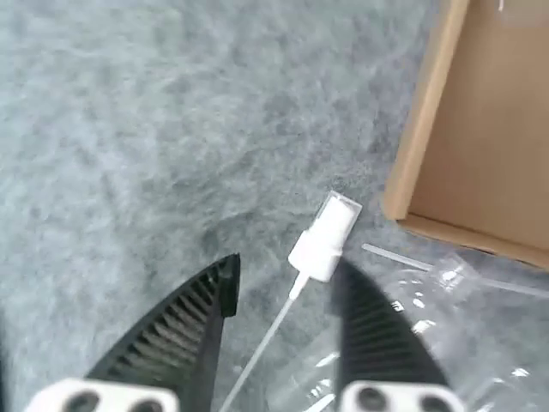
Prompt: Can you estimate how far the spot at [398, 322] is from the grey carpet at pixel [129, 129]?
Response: About 17.4 centimeters.

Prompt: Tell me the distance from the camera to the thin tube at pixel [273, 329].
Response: Depth: 21.2 centimeters.

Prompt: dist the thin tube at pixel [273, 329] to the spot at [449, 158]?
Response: Just about 12.7 centimeters.

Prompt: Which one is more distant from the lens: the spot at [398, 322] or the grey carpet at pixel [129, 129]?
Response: It's the grey carpet at pixel [129, 129].

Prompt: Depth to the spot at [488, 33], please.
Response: It's 17.9 centimeters away.

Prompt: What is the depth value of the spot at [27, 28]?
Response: Roughly 21.9 centimeters from the viewpoint.

